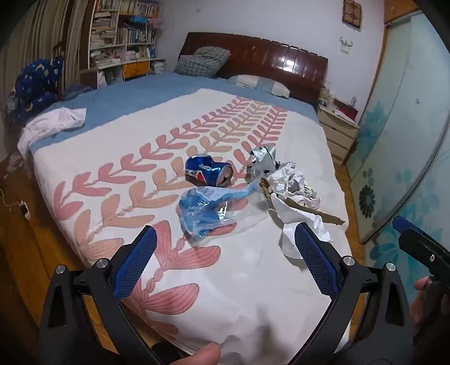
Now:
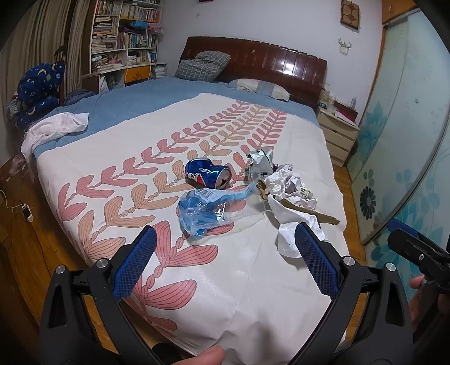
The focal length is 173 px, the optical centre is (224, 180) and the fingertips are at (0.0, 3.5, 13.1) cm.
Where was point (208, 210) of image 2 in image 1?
[210, 209]
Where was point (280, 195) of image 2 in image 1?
[284, 194]
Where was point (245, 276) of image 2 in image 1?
[248, 278]
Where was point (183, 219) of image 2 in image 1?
[184, 219]
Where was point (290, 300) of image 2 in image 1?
[293, 302]
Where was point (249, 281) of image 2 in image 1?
[251, 284]
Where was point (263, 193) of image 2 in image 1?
[266, 191]
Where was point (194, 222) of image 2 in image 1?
[195, 222]
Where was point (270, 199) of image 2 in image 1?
[274, 198]
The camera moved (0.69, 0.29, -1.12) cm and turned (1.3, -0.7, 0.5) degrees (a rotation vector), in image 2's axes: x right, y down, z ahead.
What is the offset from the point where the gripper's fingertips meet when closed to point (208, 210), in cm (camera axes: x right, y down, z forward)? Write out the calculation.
In image 1: (210, 209)
Lens distortion: small
With the camera's turn undone = (210, 209) rotated by (-1.3, 0.7, -0.5) degrees = (212, 213)
Parallax in x = 212 - 208 = 4 px, too small to triangulate
Depth ≈ 27.1 cm
Right of the camera = (x - centre x) * depth / focal length = (208 - 224) * 27.1 / 173 = -2.5 cm
Down from the camera = (y - centre y) * depth / focal length = (210 - 180) * 27.1 / 173 = 4.7 cm
Offset = (right, down, depth) - fingertips = (-2.5, 4.7, 27.1) - (0.0, 3.5, 13.1) = (-2.5, 1.2, 14.0) cm
Between the fingers? no
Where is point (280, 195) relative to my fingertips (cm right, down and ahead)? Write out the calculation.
In image 1: (284, 194)
Lens distortion: small
With the camera's turn undone = (284, 194) rotated by (-1.3, 0.7, -0.5) degrees = (287, 197)
Parallax in x = 287 - 280 = 7 px, too small to triangulate
Depth ≈ 29.9 cm
Right of the camera ≈ 10.0 cm
Down from the camera ≈ 2.7 cm
Offset = (right, down, depth) - fingertips = (10.0, 2.7, 29.9) - (0.0, 3.5, 13.1) = (10.0, -0.8, 16.8) cm
Between the fingers? no
